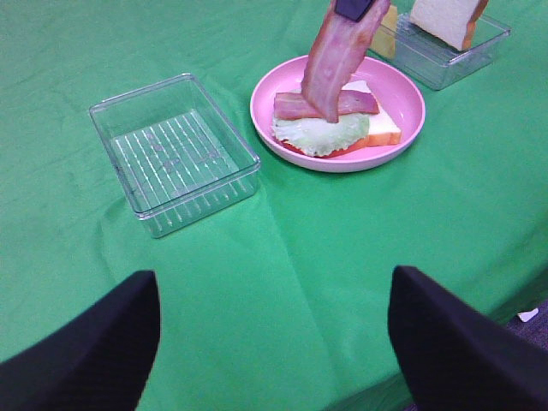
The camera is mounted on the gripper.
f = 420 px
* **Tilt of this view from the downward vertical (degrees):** 38°
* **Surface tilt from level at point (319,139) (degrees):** 7°
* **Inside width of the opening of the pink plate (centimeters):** 20.0 cm
